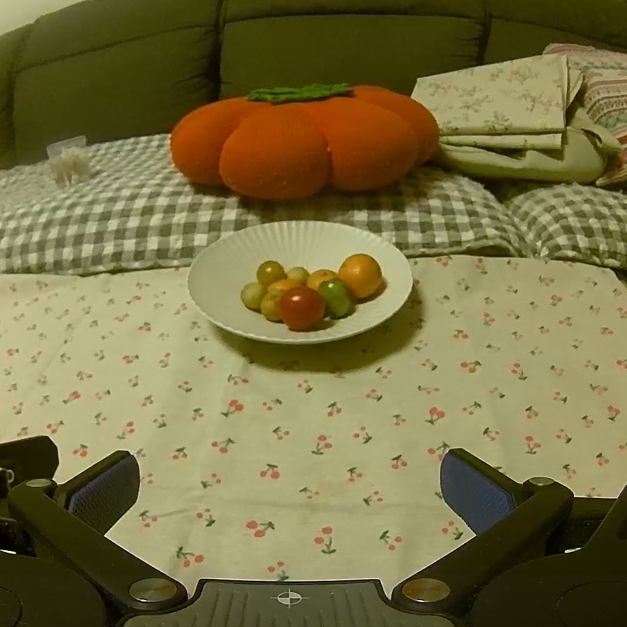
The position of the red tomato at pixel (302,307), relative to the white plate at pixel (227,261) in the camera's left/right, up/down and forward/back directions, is 7.4 centimeters to the right, 5.5 centimeters down and 9.1 centimeters back.
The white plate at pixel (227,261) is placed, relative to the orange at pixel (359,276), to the left in this shot.
